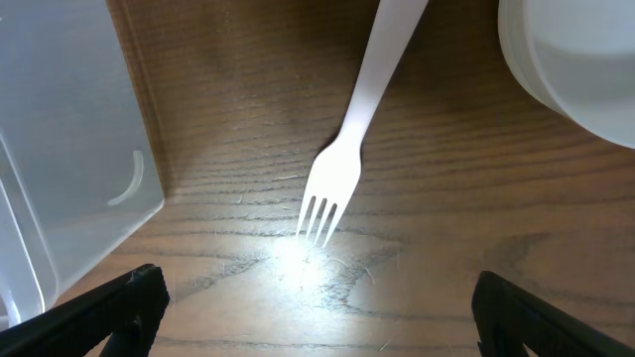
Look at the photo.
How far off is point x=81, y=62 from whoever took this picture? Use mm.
164
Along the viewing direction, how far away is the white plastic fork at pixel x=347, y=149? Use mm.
166
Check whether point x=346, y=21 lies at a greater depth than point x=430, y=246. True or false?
False.
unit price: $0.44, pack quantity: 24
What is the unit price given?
$0.44
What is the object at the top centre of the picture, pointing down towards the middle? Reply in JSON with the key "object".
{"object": "fork"}
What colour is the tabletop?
The tabletop is brown.
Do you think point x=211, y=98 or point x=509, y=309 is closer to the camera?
point x=509, y=309
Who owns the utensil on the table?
I can't tell from the photo who owns it.
